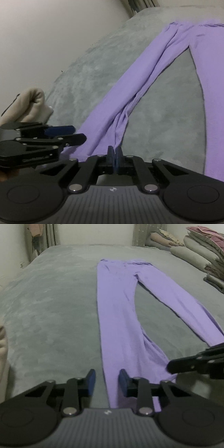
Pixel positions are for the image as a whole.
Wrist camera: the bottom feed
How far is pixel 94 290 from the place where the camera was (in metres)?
0.32

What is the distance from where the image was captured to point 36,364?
16.5 centimetres

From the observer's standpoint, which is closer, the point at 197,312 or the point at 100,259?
the point at 197,312

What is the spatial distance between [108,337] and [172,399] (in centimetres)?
15.5

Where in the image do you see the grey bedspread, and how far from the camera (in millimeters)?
[49, 306], 266 millimeters

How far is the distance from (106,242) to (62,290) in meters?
2.43

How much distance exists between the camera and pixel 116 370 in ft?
0.56

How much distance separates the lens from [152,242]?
1844 mm

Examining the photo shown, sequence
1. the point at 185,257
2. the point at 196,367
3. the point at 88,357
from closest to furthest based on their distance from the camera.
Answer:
the point at 196,367 < the point at 88,357 < the point at 185,257

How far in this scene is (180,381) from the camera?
0.535ft

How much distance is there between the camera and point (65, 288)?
330mm

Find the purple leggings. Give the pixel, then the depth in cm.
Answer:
(118, 313), 25.8 cm

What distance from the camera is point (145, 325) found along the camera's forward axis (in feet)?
0.78

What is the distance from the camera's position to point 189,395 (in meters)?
0.07

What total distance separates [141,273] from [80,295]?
28.3 centimetres

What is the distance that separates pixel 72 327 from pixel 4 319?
0.19 meters

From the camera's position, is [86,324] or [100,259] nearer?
[86,324]

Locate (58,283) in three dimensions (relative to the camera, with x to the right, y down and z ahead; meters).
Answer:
(-0.170, -0.168, 0.358)

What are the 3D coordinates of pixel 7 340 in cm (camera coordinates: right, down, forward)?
(-13.7, 0.4, 12.6)
